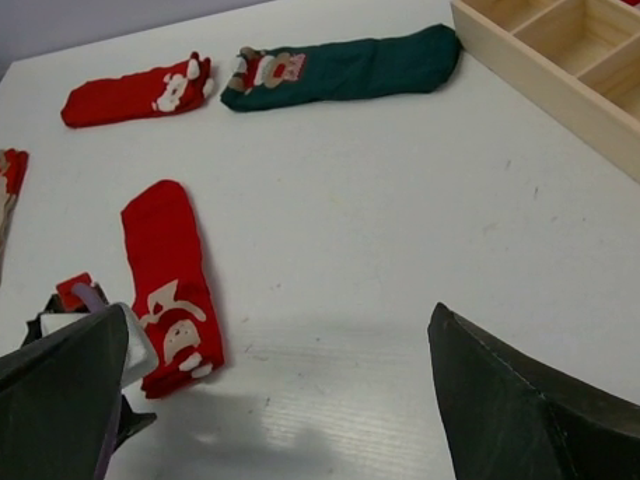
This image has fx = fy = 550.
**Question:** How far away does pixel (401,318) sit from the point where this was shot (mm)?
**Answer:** Approximately 432 millimetres

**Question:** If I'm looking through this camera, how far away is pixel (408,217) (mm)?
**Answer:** Approximately 477 millimetres

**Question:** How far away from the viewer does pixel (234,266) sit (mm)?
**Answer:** Approximately 518 millimetres

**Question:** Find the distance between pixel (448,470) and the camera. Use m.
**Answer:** Approximately 0.364 metres

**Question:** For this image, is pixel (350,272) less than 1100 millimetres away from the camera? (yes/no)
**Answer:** Yes

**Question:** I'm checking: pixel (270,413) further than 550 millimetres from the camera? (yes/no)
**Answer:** No

